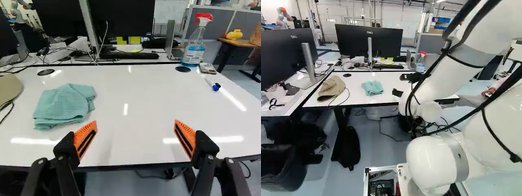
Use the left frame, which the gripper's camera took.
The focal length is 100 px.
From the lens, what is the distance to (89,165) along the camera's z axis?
20.4cm

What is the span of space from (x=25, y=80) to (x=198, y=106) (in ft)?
2.740

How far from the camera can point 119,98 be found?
38.2 cm

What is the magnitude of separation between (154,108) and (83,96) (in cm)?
24.8

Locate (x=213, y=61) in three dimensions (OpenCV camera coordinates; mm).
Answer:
(1824, -928, 2209)

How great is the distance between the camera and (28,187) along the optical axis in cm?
7.8

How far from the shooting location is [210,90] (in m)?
0.429

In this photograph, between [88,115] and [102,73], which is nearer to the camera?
[88,115]

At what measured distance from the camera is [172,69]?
603 millimetres

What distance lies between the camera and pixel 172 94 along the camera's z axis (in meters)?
0.400

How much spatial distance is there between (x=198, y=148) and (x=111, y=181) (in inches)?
30.81

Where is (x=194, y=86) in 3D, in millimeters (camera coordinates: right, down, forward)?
(280, -72, 452)

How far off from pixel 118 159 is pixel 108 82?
1.174 feet

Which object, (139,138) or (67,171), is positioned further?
(139,138)

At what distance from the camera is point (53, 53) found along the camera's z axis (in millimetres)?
683

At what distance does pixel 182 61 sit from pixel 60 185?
74.8 centimetres

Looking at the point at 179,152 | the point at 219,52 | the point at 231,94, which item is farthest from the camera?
the point at 219,52

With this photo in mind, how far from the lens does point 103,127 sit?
0.909ft

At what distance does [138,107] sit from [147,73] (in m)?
0.289

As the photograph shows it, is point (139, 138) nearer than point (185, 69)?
Yes

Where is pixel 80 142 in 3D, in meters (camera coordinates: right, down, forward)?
(-0.071, 0.053, 0.127)

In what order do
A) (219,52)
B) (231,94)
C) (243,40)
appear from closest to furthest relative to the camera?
1. (231,94)
2. (243,40)
3. (219,52)

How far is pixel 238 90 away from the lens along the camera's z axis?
0.426m
